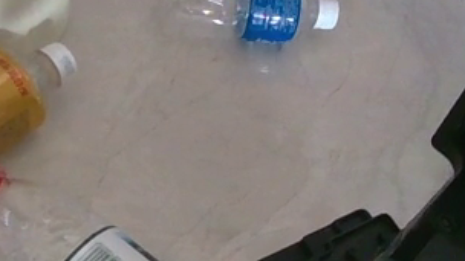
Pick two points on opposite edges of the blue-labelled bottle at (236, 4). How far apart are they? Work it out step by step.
Actual span ≈ 15.1 cm
Endpoints: (175, 0), (338, 12)
Span in the image = √((338 − 175)² + (12 − 0)²) = 163 px
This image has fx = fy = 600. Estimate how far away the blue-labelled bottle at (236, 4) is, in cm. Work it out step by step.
Distance = focal length × actual span ÷ span in the image = 600 × 15.1 ÷ 163 = 55.6 cm
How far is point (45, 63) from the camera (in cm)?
43.0
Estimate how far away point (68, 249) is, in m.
0.327
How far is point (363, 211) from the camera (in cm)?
33.8
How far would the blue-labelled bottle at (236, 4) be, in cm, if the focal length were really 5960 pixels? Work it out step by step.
Distance = focal length × actual span ÷ span in the image = 5960 × 15.1 ÷ 163 = 552.1 cm
